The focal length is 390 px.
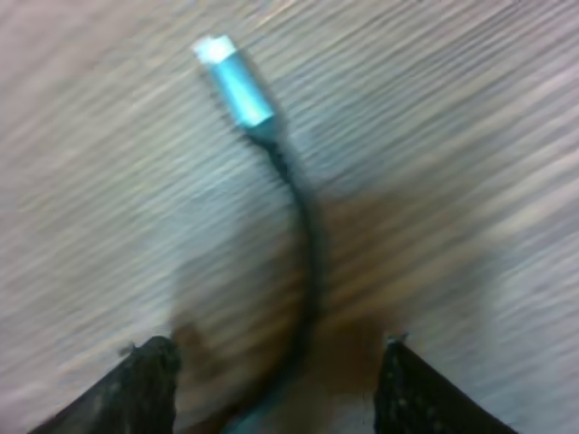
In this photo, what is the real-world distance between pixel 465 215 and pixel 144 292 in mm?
86

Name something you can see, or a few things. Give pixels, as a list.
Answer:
- loose black cable (309, 241)

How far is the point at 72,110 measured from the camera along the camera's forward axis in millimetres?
109

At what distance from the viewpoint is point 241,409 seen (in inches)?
4.02

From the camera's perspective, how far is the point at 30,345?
0.11 meters

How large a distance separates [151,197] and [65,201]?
2.5cm

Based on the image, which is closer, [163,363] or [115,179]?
[163,363]

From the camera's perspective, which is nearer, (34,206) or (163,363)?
(163,363)

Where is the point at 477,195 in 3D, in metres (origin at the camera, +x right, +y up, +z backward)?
(0.047, 0.005, -0.099)

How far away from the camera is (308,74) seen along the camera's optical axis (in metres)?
0.10

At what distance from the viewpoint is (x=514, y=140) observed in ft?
0.32

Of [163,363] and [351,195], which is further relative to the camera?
[351,195]

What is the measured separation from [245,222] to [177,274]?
23mm

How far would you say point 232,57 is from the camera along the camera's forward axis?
0.335 feet

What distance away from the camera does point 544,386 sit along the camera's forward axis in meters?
0.10

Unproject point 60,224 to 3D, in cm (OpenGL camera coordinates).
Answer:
(-6.4, -0.2, -10.8)

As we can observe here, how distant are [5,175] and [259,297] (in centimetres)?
8.1

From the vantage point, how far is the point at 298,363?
10.1 centimetres
